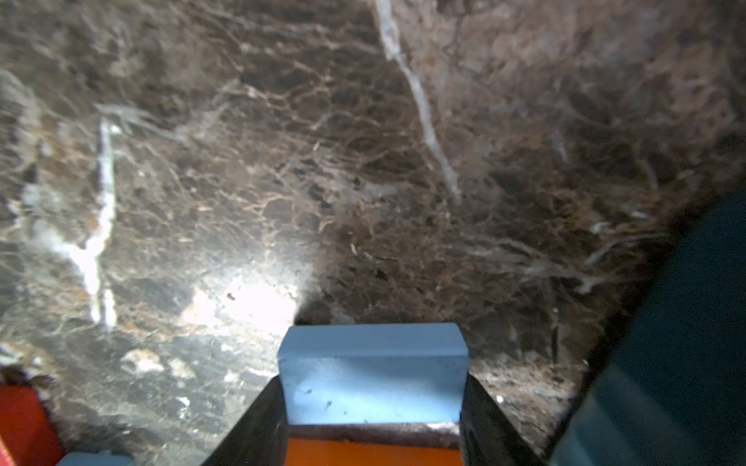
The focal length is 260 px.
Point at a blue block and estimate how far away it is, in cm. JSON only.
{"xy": [358, 374], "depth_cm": 8.4}
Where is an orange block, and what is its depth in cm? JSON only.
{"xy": [307, 452], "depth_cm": 10.9}
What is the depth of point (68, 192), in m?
0.083
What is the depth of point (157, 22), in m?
0.068
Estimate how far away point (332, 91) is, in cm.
7.3
